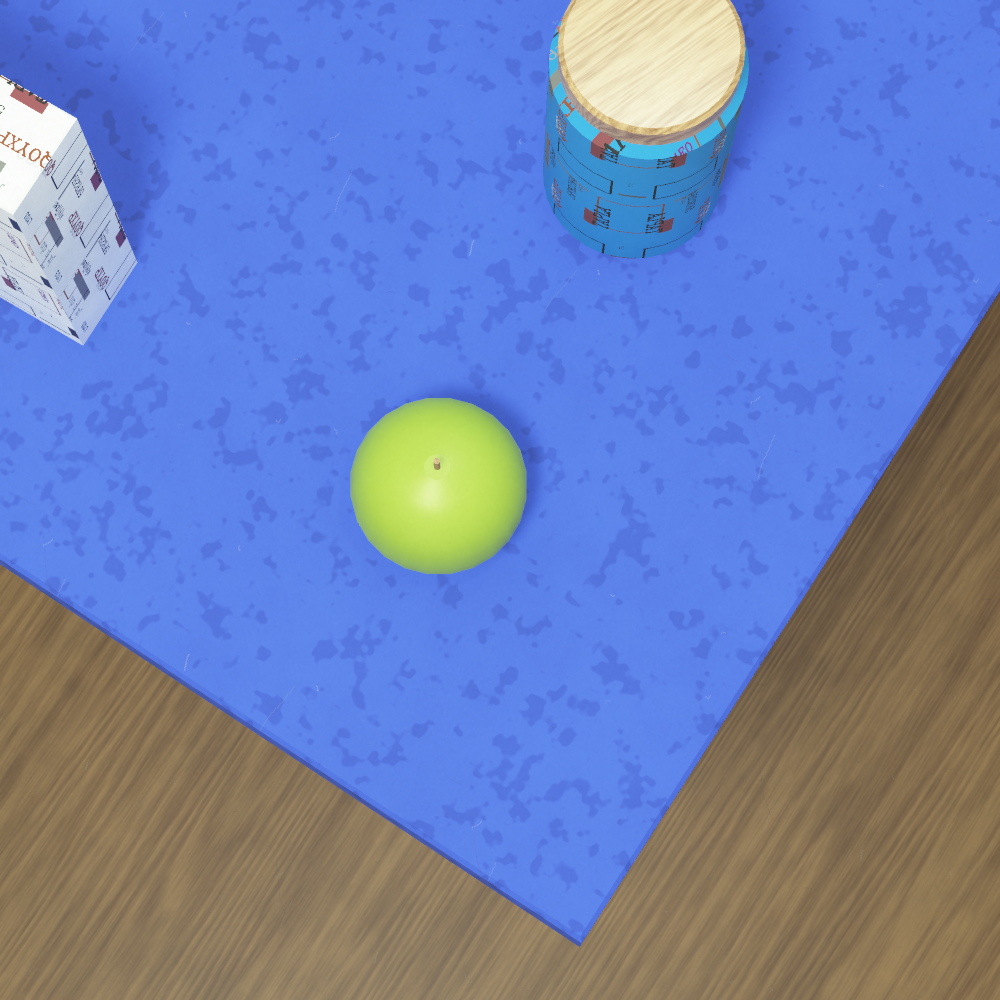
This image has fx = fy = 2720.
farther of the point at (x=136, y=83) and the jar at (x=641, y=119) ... the point at (x=136, y=83)
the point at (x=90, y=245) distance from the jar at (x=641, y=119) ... 22.7 cm
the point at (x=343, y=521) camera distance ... 111.7 cm
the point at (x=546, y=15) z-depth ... 116.6 cm
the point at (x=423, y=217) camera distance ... 114.6 cm
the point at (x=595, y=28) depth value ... 100.7 cm
